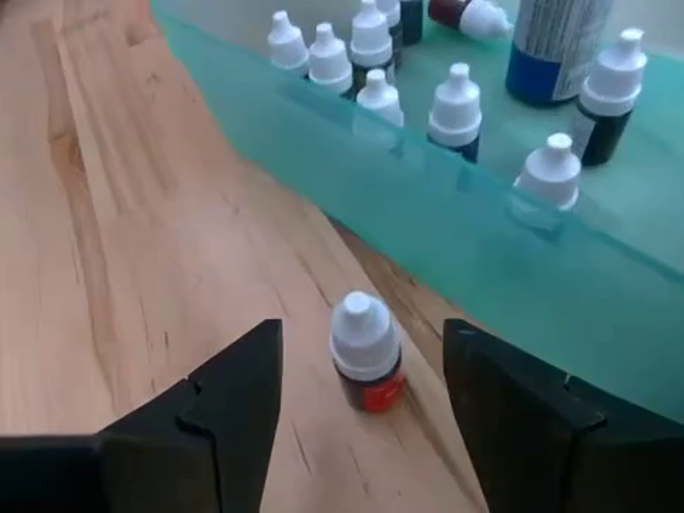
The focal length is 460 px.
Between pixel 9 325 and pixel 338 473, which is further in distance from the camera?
pixel 9 325

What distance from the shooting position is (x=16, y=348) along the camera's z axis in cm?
17.0

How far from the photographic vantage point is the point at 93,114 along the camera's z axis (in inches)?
10.24

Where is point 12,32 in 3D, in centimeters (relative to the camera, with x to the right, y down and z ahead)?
(-25.4, -17.3, 34.6)

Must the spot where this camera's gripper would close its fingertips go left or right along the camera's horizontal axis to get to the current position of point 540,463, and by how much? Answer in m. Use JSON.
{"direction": "right", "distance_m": 0.022}

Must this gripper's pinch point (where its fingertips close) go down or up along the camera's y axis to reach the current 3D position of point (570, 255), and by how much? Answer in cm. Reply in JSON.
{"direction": "up", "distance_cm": 1.9}

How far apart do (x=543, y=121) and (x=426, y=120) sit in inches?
1.96

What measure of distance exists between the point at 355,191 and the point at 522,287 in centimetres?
6.5

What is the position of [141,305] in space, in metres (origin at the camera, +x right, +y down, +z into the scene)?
(-0.077, 0.019, 0.174)

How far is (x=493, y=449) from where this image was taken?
0.082 metres

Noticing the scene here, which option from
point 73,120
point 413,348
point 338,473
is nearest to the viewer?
point 338,473

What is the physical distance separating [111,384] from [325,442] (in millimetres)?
78

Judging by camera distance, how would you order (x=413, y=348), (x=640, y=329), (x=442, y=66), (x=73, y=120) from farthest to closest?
(x=73, y=120)
(x=442, y=66)
(x=413, y=348)
(x=640, y=329)

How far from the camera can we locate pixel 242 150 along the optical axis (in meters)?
0.218

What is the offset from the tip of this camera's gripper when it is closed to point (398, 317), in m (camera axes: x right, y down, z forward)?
(0.012, 0.001, 0.049)

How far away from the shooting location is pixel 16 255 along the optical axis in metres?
0.199

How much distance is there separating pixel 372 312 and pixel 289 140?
0.289 feet

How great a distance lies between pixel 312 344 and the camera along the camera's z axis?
0.156 meters

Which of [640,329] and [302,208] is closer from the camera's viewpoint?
[640,329]

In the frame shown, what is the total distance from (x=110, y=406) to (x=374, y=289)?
98mm

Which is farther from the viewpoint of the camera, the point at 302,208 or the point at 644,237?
the point at 302,208

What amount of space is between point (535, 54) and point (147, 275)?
0.586 ft

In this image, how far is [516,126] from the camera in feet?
0.677

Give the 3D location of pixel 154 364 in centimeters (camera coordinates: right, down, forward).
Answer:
(-6.5, 3.7, 15.9)

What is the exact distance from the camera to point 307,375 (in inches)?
5.89

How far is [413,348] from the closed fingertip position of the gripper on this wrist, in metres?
0.046

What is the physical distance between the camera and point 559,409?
0.065 m
